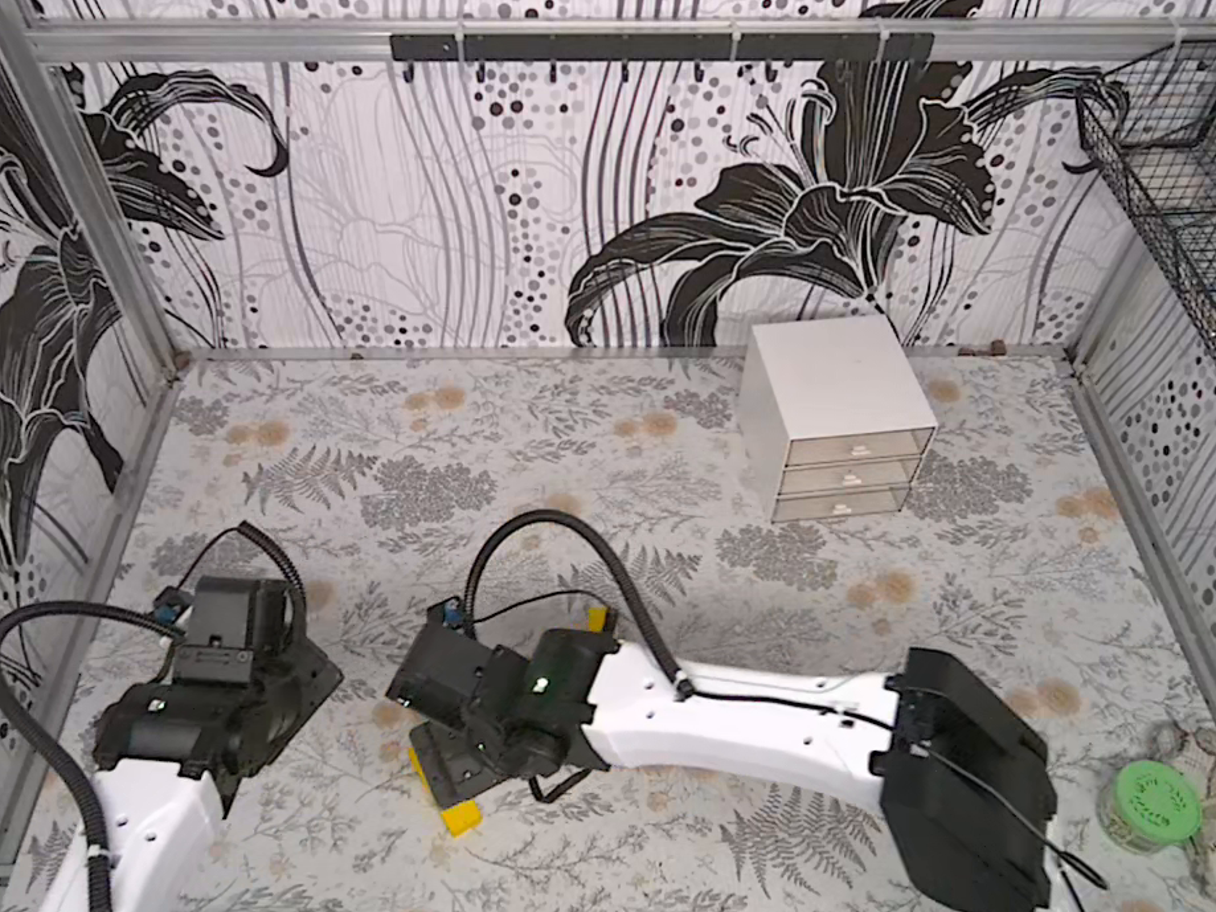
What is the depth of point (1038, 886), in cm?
49.4
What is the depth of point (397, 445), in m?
1.150
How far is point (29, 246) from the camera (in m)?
0.980
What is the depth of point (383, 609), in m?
1.007
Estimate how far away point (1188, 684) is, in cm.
95.0
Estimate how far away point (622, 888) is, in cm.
83.2
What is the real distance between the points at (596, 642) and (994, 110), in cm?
76.4
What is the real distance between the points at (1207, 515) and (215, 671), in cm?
101.2
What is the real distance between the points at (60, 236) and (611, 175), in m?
0.602
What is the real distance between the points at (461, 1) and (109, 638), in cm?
72.6
